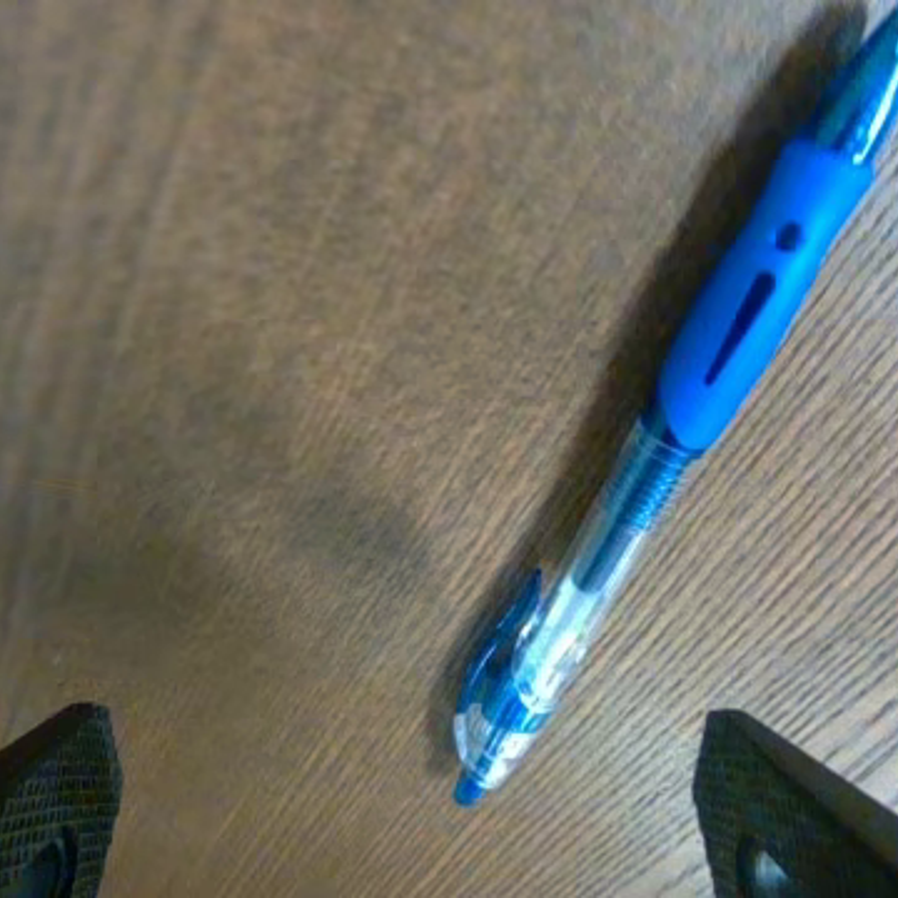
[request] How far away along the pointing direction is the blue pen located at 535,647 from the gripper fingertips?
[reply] About 3.9 cm along the axis.
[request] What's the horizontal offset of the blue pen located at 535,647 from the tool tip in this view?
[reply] About 2.1 cm right.
